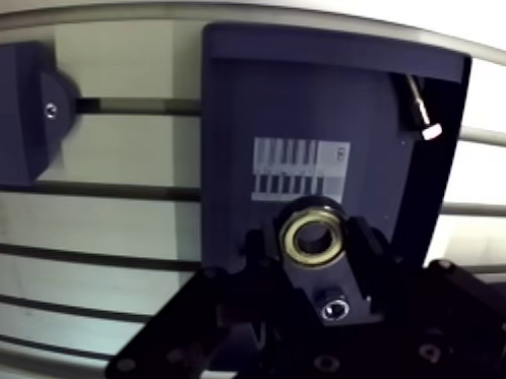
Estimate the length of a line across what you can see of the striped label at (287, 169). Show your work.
Real size ~ 5.0 cm
Edges: (253, 168), (346, 172)
Size in the image = sqrt((346 - 253)**2 + (172 - 168)**2) = 93 px
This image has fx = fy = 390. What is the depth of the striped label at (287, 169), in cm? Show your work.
Depth = focal length * real size / size in the image = 390 * 5.0 / 93 = 21.0 cm
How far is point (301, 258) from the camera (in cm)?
17.4
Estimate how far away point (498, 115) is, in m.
0.20
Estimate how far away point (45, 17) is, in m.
0.18
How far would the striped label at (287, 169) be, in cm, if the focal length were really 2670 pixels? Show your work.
Depth = focal length * real size / size in the image = 2670 * 5.0 / 93 = 143.5 cm
